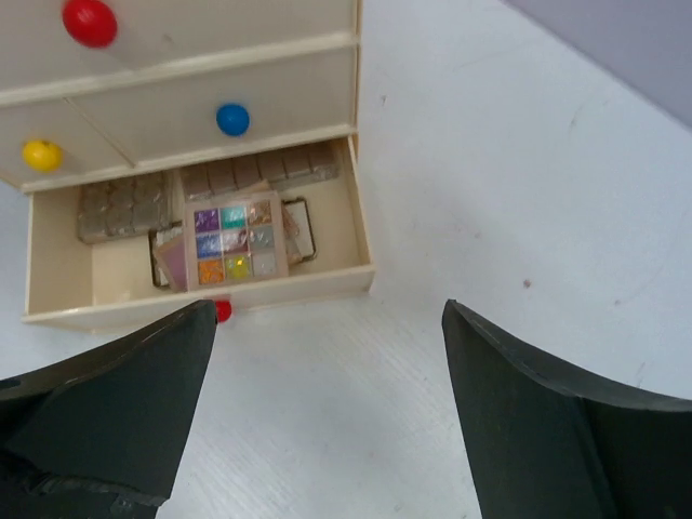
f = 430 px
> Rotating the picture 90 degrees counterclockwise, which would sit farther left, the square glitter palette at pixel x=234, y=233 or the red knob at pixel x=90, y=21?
the red knob
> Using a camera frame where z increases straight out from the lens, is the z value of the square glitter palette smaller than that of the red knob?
no
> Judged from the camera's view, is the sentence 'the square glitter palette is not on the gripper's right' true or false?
true
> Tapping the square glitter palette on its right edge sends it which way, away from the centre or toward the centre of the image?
away from the centre
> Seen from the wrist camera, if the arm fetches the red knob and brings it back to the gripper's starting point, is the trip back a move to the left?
no
